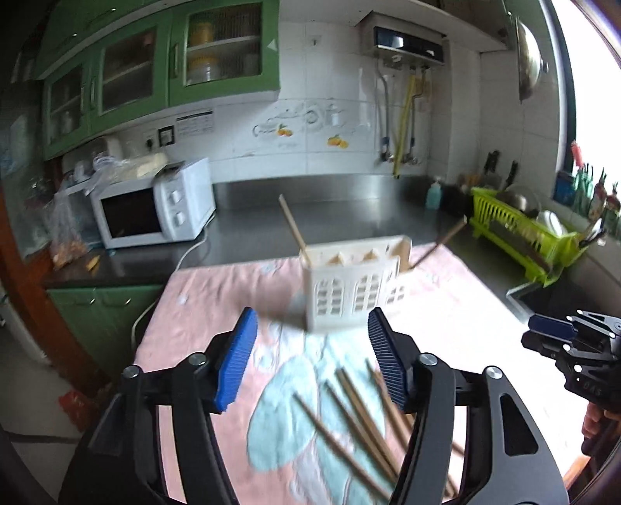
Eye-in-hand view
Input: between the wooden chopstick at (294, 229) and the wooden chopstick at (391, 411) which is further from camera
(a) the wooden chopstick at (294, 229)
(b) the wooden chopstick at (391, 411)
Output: a
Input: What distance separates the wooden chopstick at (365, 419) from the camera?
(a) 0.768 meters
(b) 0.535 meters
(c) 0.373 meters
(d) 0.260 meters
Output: d
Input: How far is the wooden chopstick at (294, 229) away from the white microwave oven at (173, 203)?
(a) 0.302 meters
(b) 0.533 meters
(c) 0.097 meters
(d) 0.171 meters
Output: b
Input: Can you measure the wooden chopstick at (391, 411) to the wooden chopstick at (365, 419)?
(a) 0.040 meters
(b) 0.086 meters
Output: a
